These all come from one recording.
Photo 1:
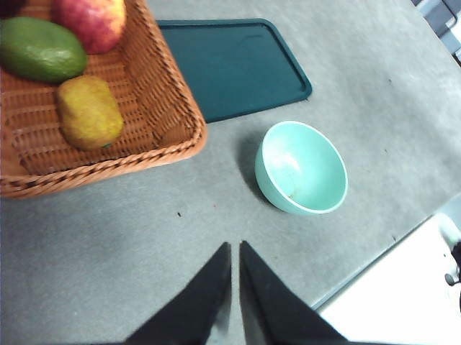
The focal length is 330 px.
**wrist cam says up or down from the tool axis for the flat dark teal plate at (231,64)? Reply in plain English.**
In the wrist camera frame, the gripper points at the flat dark teal plate at (231,64) by going up.

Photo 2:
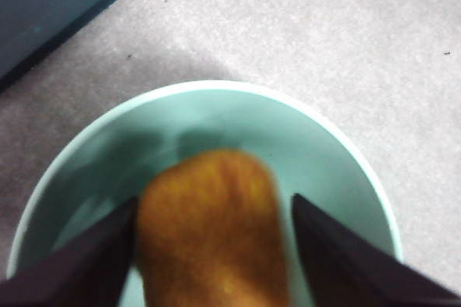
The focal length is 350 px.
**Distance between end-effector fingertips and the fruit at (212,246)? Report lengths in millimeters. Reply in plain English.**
The separation between the fingertips and the fruit at (212,246) measures 24 millimeters.

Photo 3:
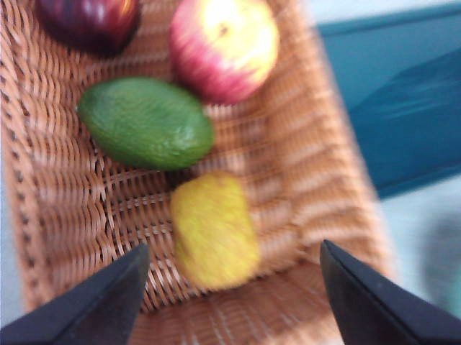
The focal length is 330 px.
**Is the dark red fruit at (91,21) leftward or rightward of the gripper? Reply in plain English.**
The dark red fruit at (91,21) lies to the gripper's left.

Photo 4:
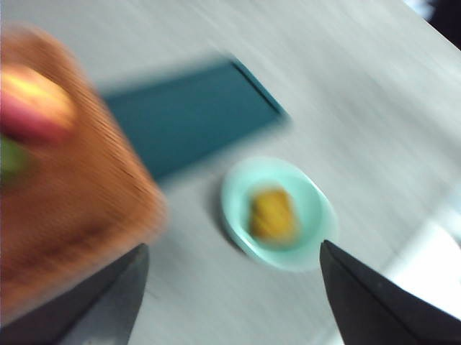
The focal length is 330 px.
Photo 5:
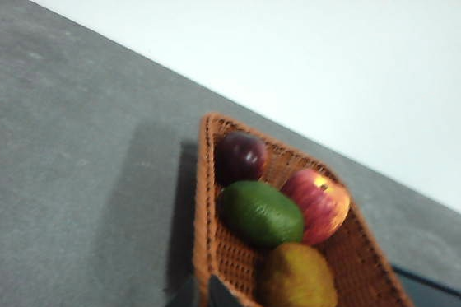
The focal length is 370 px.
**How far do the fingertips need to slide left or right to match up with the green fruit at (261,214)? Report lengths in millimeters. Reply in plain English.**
Measured left/right from the fingertips, the green fruit at (261,214) sits 49 millimeters to the right.

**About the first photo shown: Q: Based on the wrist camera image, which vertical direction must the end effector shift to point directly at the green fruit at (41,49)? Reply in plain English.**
Pointing the TCP at the green fruit at (41,49) means moving it in the image up.

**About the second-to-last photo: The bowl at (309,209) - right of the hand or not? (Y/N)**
Y.

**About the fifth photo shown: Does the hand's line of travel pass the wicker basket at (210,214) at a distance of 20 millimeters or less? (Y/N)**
N.

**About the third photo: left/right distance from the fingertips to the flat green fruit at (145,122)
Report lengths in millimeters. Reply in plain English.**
In the left-right direction, the flat green fruit at (145,122) is displaced from the claw by 54 millimeters to the left.

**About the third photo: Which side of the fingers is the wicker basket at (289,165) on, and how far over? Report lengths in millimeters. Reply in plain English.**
The lateral offset of the wicker basket at (289,165) from the gripper fingertips is 38 millimeters to the right.

